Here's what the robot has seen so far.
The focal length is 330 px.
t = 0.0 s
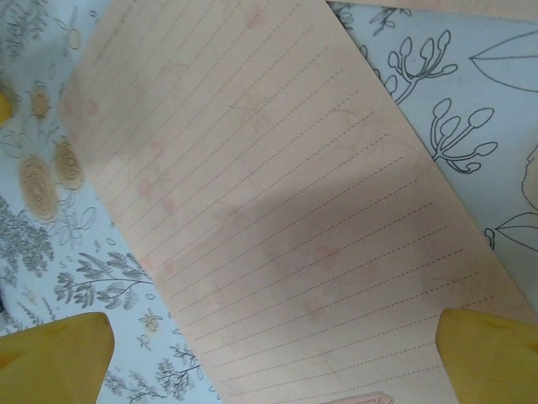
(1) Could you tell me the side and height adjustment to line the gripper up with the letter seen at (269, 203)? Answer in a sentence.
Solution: For a straight-on approach to the letter seen at (269, 203), shift the end effector 2 millimetres left and 19 millimetres up.
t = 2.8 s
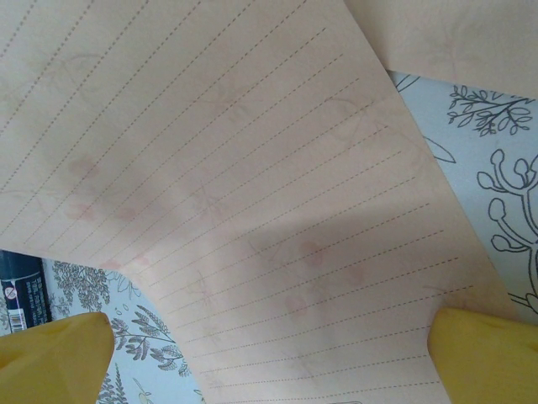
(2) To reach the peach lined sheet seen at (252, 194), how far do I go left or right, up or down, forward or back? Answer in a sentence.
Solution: I can touch the peach lined sheet seen at (252, 194) with my fingertips by moving 8 millimetres left, 24 millimetres up and 39 millimetres forward.
